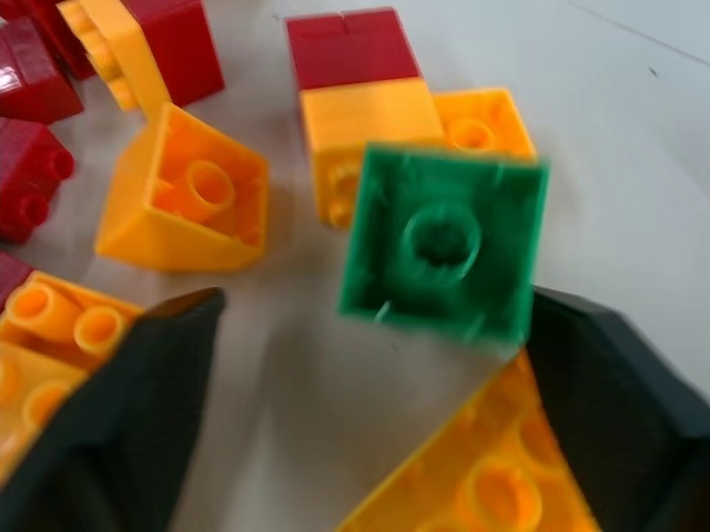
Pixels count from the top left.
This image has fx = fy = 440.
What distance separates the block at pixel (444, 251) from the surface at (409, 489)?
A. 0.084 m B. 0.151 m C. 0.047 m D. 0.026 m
C. 0.047 m
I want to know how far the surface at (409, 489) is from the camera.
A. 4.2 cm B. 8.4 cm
B. 8.4 cm
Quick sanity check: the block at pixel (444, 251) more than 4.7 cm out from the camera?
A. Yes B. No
A. Yes
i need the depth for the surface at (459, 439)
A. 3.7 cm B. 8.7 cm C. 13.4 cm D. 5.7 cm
B. 8.7 cm
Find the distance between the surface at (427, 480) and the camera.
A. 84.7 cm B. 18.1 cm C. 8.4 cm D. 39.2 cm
C. 8.4 cm
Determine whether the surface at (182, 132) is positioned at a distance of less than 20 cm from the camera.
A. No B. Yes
B. Yes
